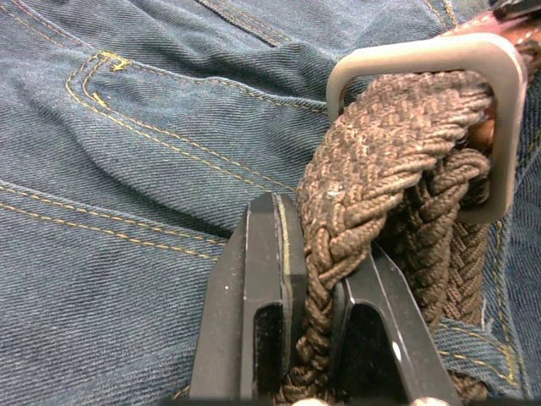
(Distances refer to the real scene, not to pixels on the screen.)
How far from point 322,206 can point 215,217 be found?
0.037 metres

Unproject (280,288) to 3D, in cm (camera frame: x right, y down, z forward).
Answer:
(0.2, 1.5, 5.7)

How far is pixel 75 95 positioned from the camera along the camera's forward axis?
0.379 ft

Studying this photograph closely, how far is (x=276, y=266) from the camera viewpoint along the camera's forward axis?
0.199 feet

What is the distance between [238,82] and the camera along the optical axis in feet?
0.388

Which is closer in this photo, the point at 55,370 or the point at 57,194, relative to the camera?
the point at 55,370

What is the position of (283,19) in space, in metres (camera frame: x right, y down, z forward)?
(0.007, -0.094, 0.171)

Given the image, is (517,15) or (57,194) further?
(57,194)

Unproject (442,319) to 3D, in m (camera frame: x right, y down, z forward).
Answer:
(0.041, 0.028, 0.078)

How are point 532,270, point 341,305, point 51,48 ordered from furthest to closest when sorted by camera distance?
1. point 51,48
2. point 532,270
3. point 341,305

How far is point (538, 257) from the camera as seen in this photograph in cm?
10.2

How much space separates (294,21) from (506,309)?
6.11 inches

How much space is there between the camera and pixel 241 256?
65 mm

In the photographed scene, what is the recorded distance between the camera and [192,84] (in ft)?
0.399

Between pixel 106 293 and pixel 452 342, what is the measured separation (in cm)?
8.4

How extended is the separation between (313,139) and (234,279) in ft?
0.195

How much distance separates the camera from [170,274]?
8.7 cm

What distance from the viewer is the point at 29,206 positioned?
3.76 inches

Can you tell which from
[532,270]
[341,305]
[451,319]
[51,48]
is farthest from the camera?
[51,48]

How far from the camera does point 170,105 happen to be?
4.54 inches

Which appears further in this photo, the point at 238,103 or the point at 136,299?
the point at 238,103

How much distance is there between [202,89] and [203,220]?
5.2 cm
